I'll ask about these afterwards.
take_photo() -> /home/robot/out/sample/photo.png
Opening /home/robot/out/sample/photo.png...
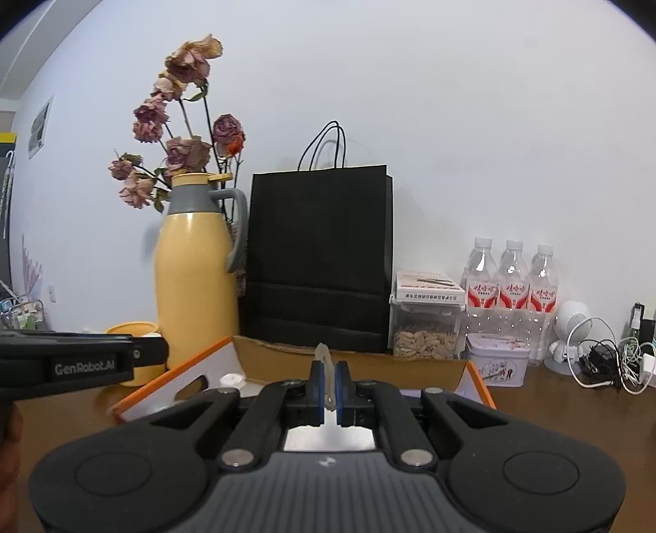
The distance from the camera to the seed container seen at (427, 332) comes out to 44.1 cm.
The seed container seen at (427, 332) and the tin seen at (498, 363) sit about 12.5 cm from each other.
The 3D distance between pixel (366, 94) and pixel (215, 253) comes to 42.9 cm.
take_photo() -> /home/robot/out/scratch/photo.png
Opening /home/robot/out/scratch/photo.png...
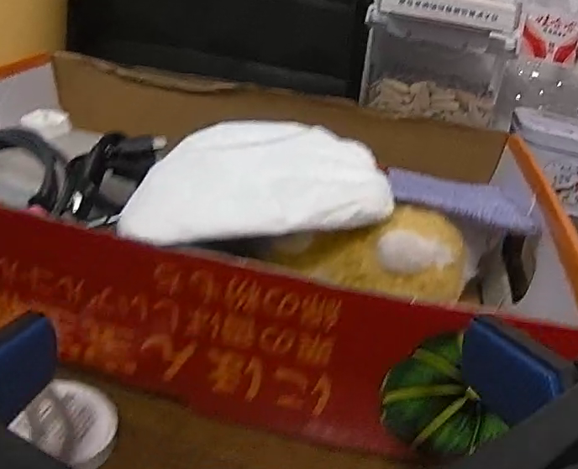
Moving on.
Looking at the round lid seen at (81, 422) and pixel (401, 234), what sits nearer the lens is the round lid seen at (81, 422).
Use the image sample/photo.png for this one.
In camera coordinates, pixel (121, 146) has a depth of 74.9 cm.
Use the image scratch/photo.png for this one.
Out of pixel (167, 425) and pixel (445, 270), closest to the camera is pixel (167, 425).
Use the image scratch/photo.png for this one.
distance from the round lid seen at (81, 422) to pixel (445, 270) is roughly 15.5 cm
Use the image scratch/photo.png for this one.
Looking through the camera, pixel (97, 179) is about 29.2 cm away.
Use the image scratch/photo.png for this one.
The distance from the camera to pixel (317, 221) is 24.2 cm.
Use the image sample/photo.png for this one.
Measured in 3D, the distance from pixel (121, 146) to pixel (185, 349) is 81.0 cm.
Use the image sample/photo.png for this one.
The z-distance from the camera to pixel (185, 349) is 42.1 cm.
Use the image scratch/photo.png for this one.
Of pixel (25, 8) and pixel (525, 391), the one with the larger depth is pixel (25, 8).
